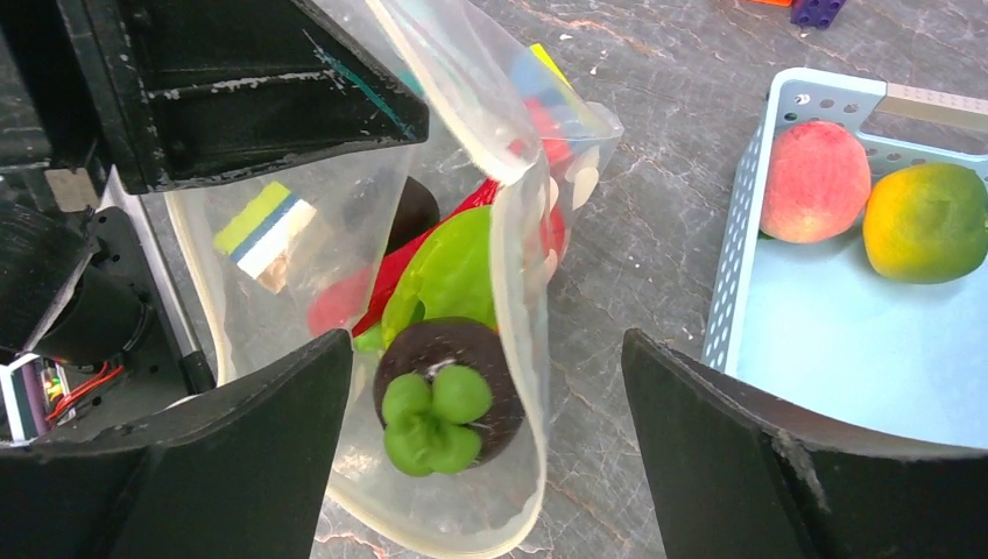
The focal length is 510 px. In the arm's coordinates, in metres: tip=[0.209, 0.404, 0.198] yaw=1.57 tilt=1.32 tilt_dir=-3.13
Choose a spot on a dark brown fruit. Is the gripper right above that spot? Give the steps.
Dark brown fruit: at (454, 340)
Where the gripper would land: (494, 382)
Error right in the picture ≈ -0.016 m
Error up in the picture ≈ 0.018 m
Picture right, in the arm's axes = (cos(yaw), sin(yaw)) = (cos(1.57), sin(1.57)) = (0.001, 1.000)
Picture up, in the arm's axes = (-sin(yaw), cos(yaw)) = (-1.000, 0.001)
Move = error right * picture right + error up * picture up = -0.016 * (0.001, 1.000) + 0.018 * (-1.000, 0.001) = (-0.018, -0.016) m
New position = tip + move = (0.209, 0.404) + (-0.018, -0.016) = (0.191, 0.388) m
Length of the move = sqrt((-0.018)^2 + (-0.016)^2) = 0.024 m
Lined up (within 0.02 m)? 0.024 >= 0.02, so no
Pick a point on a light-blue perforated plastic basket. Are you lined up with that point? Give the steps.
Light-blue perforated plastic basket: at (862, 346)
Where the gripper would land: (494, 382)
Error right in the picture ≈ 0.234 m
Error up in the picture ≈ 0.051 m
Picture right, in the arm's axes = (cos(yaw), sin(yaw)) = (cos(1.57), sin(1.57)) = (0.001, 1.000)
Picture up, in the arm's axes = (-sin(yaw), cos(yaw)) = (-1.000, 0.001)
Move = error right * picture right + error up * picture up = 0.234 * (0.001, 1.000) + 0.051 * (-1.000, 0.001) = (-0.051, 0.234) m
New position = tip + move = (0.209, 0.404) + (-0.051, 0.234) = (0.158, 0.638) m
Length of the move = sqrt((-0.051)^2 + 0.234^2) = 0.239 m
Lined up (within 0.02 m)? 0.239 >= 0.02, so no
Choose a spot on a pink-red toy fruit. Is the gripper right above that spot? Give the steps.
Pink-red toy fruit: at (818, 186)
Where the gripper would land: (494, 382)
Error right in the picture ≈ 0.194 m
Error up in the picture ≈ 0.131 m
Picture right, in the arm's axes = (cos(yaw), sin(yaw)) = (cos(1.57), sin(1.57)) = (0.001, 1.000)
Picture up, in the arm's axes = (-sin(yaw), cos(yaw)) = (-1.000, 0.001)
Move = error right * picture right + error up * picture up = 0.194 * (0.001, 1.000) + 0.131 * (-1.000, 0.001) = (-0.131, 0.194) m
New position = tip + move = (0.209, 0.404) + (-0.131, 0.194) = (0.078, 0.598) m
Length of the move = sqrt((-0.131)^2 + 0.194^2) = 0.234 m
Lined up (within 0.02 m)? 0.234 >= 0.02, so no
